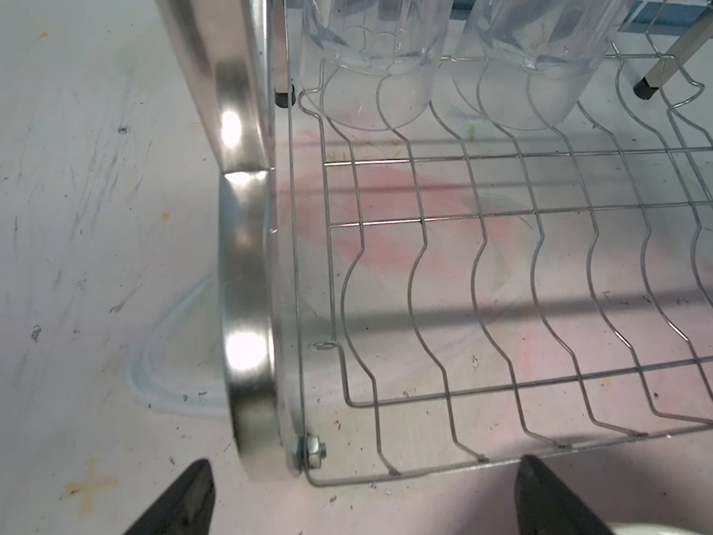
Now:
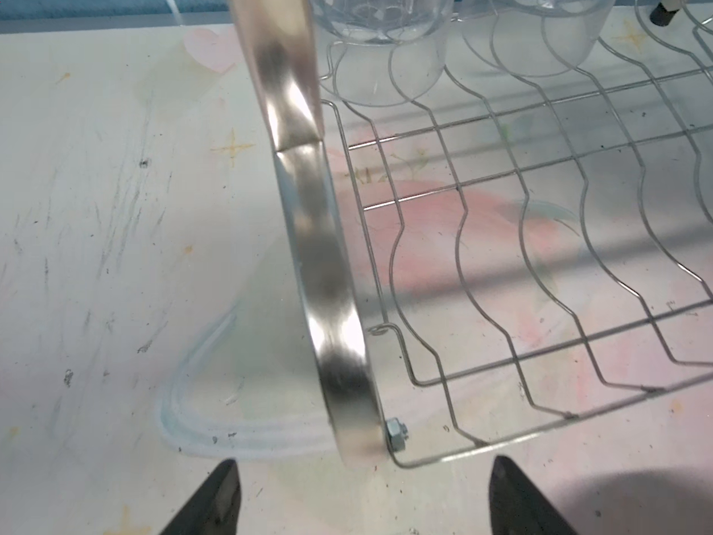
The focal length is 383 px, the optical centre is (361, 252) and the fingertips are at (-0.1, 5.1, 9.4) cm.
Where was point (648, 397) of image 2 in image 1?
[558, 451]
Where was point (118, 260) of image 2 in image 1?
[92, 221]
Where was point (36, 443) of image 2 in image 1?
[0, 396]
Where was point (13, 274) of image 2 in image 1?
out of view
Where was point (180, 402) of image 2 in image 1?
[151, 361]
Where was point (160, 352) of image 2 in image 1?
[132, 313]
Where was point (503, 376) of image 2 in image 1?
[433, 408]
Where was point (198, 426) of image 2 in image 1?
[169, 384]
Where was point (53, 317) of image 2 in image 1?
[21, 274]
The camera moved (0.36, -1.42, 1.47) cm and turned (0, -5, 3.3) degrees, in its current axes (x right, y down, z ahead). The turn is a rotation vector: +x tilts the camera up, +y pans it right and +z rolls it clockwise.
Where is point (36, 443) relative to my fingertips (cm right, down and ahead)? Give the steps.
In image 1: (0, 396)
Lens distortion: small
With the camera's turn undone = (0, 396) rotated by (0, 5, -3.3) degrees = (66, 404)
Disparity in y = 404 - 443 = -39 px
Pixels from centre = 404 - 252 = 152 px
Depth = (focal length × move down - pixels from centre × move ahead) / disparity = (383 × (-1.42) - 152 × 1.47) / (-39) = (-543.86 - 223.44) / (-39) = -767.3 / (-39) = 19.7 cm
Right of the camera ≈ -16.7 cm
Down from the camera ≈ 9.1 cm
Offset = (right, down, depth) - fingertips = (-16.7, 9.1, 19.7) - (-0.1, 5.1, 9.4) = (-16.6, 4.0, 10.3) cm
Would closing now pinch that exact spot? no
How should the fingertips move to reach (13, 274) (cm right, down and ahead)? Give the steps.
In image 1: out of view, so can't triangulate
Estimated depth ≈ 24.0 cm
Right of the camera ≈ -21.7 cm
Down from the camera ≈ 1.2 cm
Offset = (right, down, depth) - fingertips = (-21.7, 1.2, 24.0) - (-0.1, 5.1, 9.4) = (-21.6, -3.9, 14.6) cm
Would closing now pinch that exact spot? no
